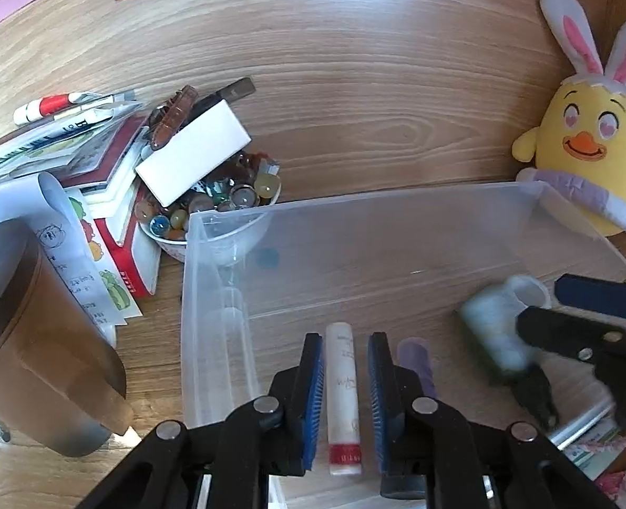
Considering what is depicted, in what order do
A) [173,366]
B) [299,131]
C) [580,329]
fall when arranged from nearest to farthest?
[580,329] < [173,366] < [299,131]

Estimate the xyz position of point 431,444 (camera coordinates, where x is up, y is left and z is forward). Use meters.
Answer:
(-0.046, -0.027, 0.064)

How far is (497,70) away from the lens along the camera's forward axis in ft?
0.840

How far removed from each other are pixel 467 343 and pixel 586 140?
232mm

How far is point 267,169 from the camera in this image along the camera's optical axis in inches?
9.01

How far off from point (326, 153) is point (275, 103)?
0.221 ft

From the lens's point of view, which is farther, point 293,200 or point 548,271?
point 293,200

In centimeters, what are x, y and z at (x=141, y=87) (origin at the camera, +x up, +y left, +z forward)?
(13.1, 14.0, 20.7)

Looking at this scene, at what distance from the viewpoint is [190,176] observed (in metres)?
0.192

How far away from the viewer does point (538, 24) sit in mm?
217

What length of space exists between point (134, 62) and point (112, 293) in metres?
0.173

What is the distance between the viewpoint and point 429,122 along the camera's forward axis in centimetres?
28.8

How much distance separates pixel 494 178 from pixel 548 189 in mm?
164

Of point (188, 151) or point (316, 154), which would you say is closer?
point (188, 151)

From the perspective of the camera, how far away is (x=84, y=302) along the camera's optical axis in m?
0.172

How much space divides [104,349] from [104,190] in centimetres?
9.1

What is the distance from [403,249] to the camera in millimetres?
215

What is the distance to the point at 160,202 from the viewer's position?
19.3 centimetres

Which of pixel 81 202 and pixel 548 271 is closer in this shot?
pixel 81 202

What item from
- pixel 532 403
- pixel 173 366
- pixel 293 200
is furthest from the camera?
pixel 293 200

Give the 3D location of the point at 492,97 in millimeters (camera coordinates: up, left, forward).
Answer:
(171, -186, 278)

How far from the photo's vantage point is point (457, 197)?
0.635 ft

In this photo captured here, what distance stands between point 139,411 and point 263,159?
19.3 centimetres
